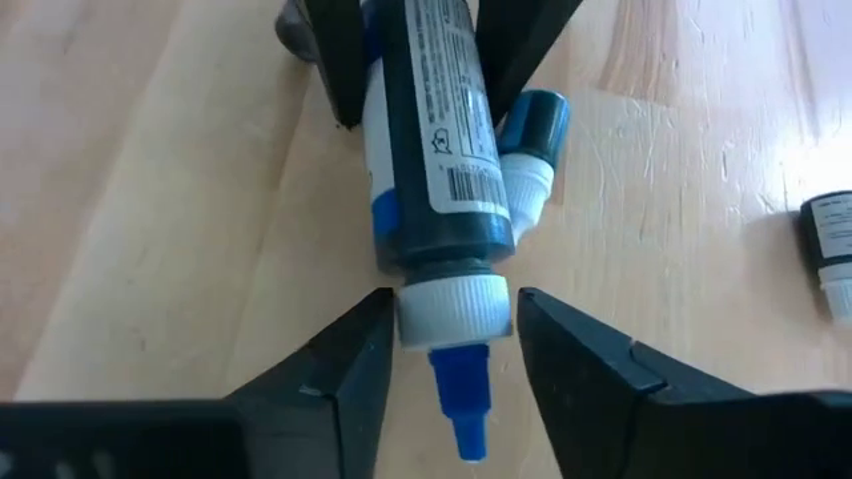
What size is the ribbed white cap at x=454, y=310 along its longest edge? It's about 0.024 meters long.
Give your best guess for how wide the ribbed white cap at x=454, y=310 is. Approximately 0.014 meters.
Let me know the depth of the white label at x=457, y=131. Roughly 0.097 meters from the viewpoint.
